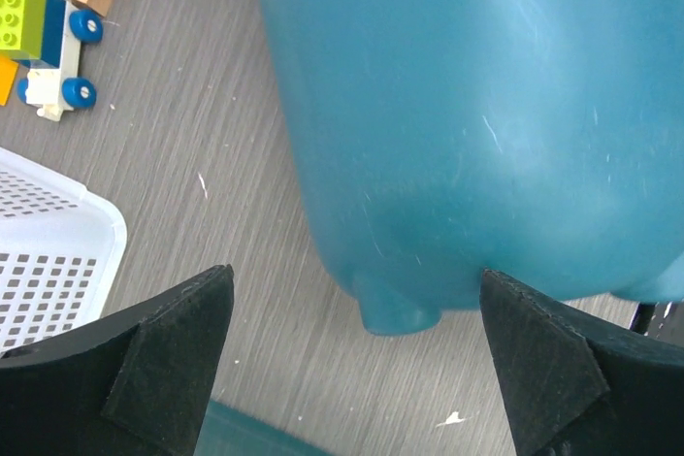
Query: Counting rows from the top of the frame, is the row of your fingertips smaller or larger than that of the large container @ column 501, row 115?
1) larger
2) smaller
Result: 1
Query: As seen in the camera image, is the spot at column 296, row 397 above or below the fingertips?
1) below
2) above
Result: 1
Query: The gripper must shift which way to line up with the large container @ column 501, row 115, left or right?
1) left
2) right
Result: 2
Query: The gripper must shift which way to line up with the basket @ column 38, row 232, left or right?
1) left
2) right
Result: 1
